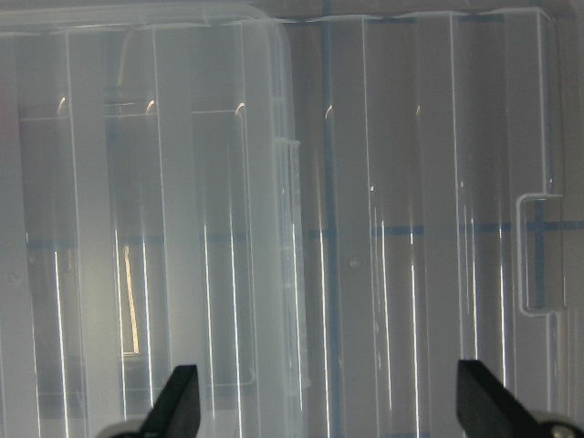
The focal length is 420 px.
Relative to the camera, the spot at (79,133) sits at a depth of 44.9 centimeters.
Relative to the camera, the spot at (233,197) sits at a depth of 46.0 centimeters.
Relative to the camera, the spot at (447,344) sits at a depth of 48.8 centimeters.
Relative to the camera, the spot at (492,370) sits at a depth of 49.0 centimeters.
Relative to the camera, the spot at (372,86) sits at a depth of 47.6 centimeters.
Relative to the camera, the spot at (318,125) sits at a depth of 47.6 centimeters.
